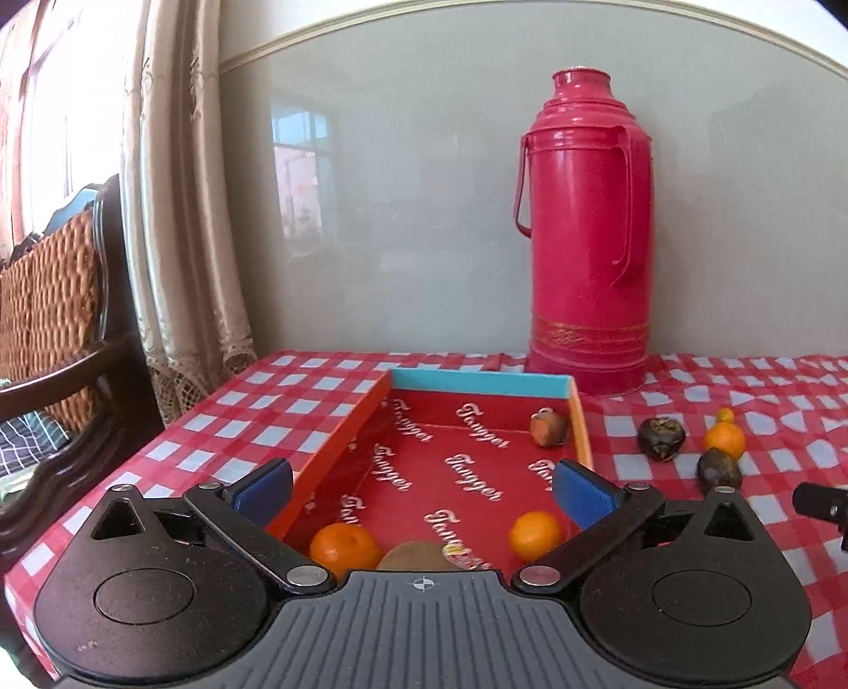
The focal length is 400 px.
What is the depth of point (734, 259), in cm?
43.2
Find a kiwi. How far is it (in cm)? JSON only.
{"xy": [419, 557], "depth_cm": 18.0}
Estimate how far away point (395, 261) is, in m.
0.571
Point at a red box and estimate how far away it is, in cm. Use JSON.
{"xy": [339, 451], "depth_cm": 27.3}
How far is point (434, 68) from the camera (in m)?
0.448
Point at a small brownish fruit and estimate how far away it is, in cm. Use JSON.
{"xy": [551, 428], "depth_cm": 31.6}
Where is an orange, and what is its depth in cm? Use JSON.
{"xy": [345, 546], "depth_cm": 19.3}
